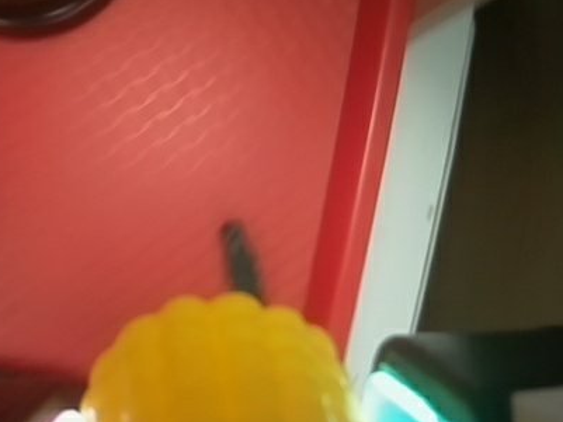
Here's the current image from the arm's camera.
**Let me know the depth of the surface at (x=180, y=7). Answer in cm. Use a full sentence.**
The distance between the lens and the surface at (x=180, y=7) is 19.7 centimeters.

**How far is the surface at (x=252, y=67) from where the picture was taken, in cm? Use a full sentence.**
The camera is separated from the surface at (x=252, y=67) by 20.5 centimeters.

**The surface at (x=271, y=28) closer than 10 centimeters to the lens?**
No.

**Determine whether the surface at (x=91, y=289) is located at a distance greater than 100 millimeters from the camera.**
Yes.

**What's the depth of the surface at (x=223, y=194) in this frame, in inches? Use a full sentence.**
The camera sees the surface at (x=223, y=194) at a depth of 8.0 inches.

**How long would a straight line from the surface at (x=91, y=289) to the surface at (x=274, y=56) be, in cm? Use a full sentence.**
Taking depth into account, the surface at (x=91, y=289) and the surface at (x=274, y=56) are 12.9 centimeters apart.

